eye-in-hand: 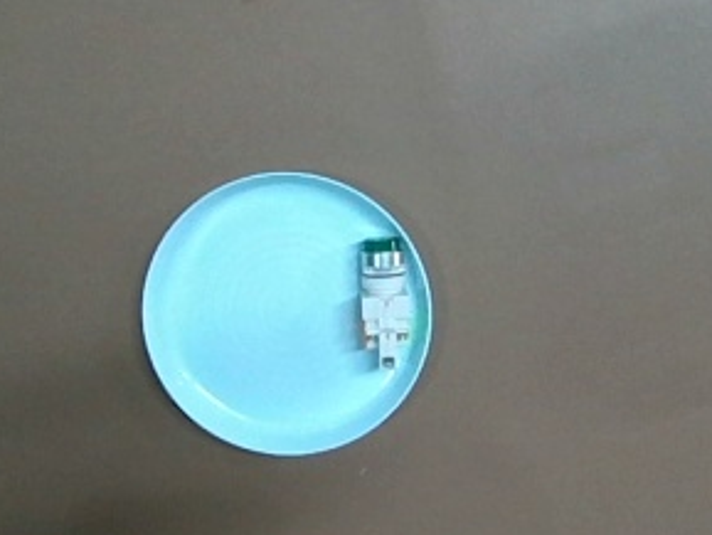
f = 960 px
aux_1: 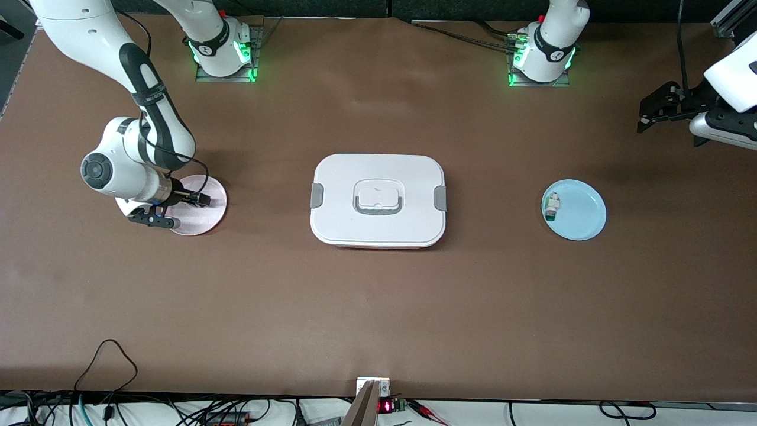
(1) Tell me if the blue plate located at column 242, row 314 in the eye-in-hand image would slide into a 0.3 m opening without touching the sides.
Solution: Yes.
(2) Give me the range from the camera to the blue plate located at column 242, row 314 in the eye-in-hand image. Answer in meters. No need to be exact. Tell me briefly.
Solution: Its depth is about 0.62 m.
